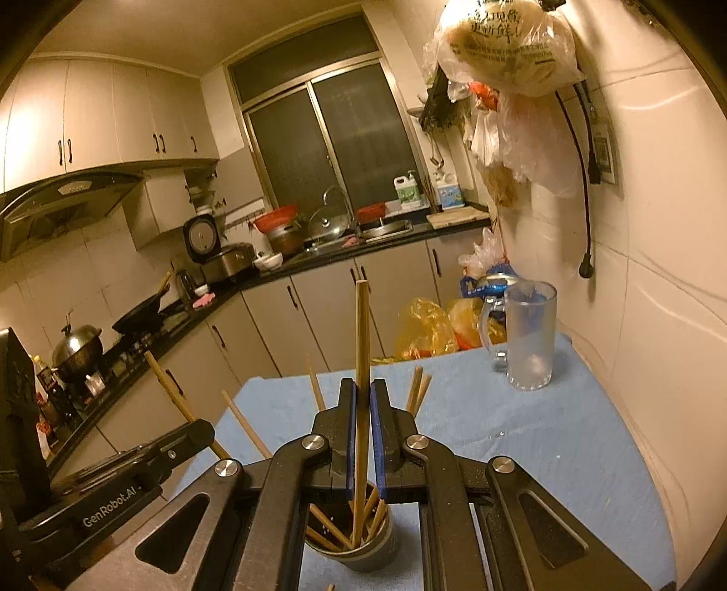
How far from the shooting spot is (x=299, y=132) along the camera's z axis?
5.492 feet

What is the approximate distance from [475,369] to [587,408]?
8.41 inches

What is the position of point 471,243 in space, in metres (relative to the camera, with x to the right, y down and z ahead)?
(0.544, -0.340, 1.240)

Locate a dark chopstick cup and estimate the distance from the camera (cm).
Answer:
[359, 553], 16.3 cm

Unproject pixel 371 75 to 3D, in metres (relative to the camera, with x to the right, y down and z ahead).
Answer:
(0.091, -1.673, 1.422)

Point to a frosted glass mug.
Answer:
[530,336]

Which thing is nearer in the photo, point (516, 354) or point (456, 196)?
point (516, 354)

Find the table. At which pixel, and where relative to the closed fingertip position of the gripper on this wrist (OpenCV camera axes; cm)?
(568, 455), offset (25.9, 13.8, 10.9)

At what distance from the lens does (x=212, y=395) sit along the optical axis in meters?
1.178

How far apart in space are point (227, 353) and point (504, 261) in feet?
4.623

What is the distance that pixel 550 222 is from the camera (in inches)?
23.49

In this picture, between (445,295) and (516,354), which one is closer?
(516,354)

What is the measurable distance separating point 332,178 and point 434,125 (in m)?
0.802

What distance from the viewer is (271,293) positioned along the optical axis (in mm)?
1542

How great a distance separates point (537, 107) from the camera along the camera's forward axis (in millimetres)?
344

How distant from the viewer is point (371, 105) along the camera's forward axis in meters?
1.542

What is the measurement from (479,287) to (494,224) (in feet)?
1.450

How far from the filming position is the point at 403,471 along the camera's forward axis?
0.070 m

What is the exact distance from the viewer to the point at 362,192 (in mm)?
1832

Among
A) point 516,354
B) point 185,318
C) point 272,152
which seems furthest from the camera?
point 272,152
